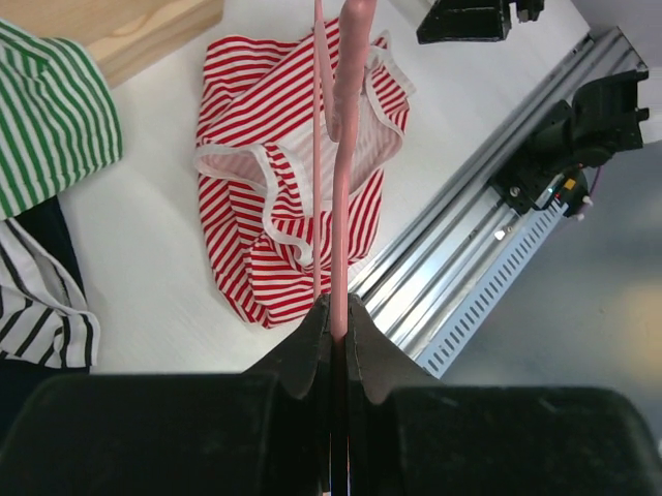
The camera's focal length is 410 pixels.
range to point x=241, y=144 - 36.9 centimetres
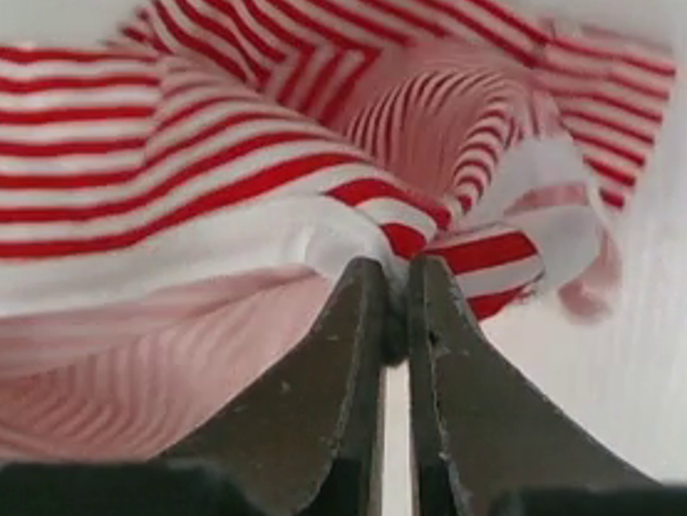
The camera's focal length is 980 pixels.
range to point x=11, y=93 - 25.0 centimetres
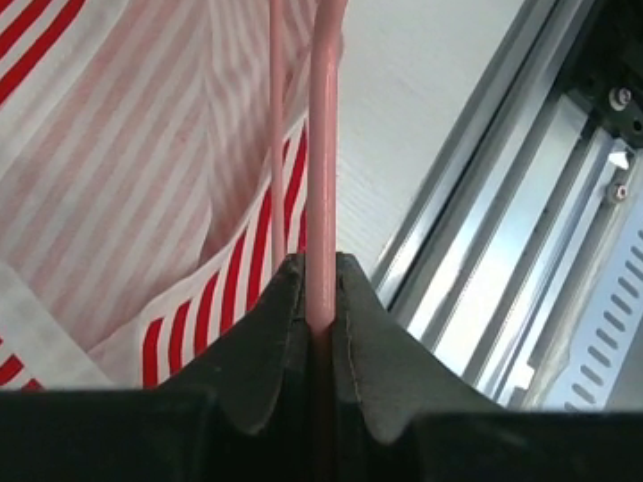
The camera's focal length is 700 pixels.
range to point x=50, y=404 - 3.5 centimetres
